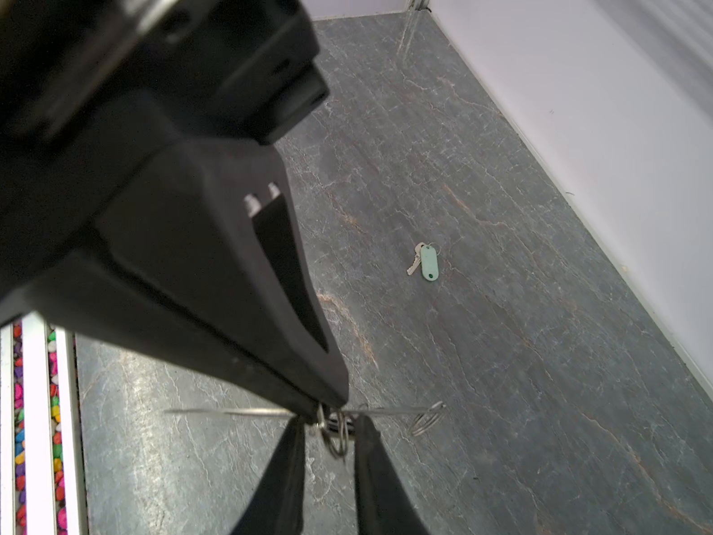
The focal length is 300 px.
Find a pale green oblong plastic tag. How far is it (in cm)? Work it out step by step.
Location: (427, 252)
Edges: (427, 245), (431, 281)
Size in pixels = sqrt((431 - 427)**2 + (281 - 245)**2) = 36 px
Real size ~ 4.8 cm
Depth = focal length * real size / size in pixels = 300 * 4.8 / 36 = 40.0 cm
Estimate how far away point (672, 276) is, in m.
0.418
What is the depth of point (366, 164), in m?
0.466
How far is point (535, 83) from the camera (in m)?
0.519
